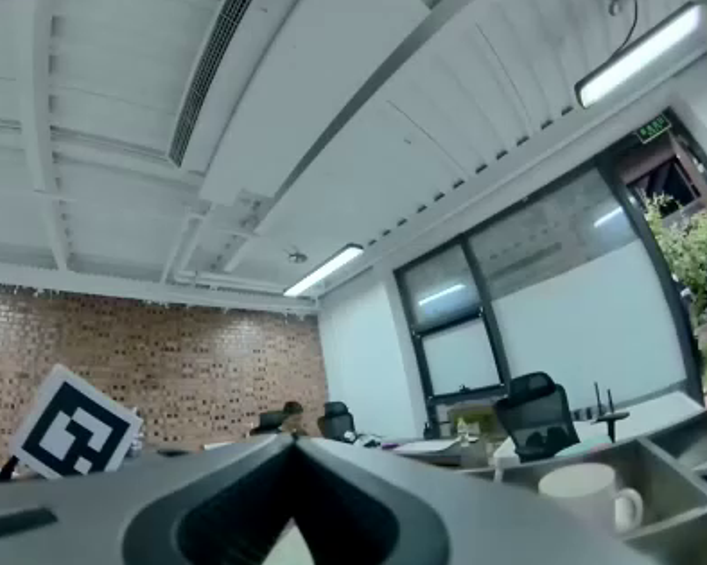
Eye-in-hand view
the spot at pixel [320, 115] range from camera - 1.36 m
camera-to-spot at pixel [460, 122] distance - 2.15 m
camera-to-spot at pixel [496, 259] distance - 3.01 m
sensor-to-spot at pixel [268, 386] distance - 3.35 m
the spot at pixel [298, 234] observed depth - 2.98 m
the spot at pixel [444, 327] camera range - 3.23 m
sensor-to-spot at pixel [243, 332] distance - 3.47 m
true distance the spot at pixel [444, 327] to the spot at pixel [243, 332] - 2.60 m
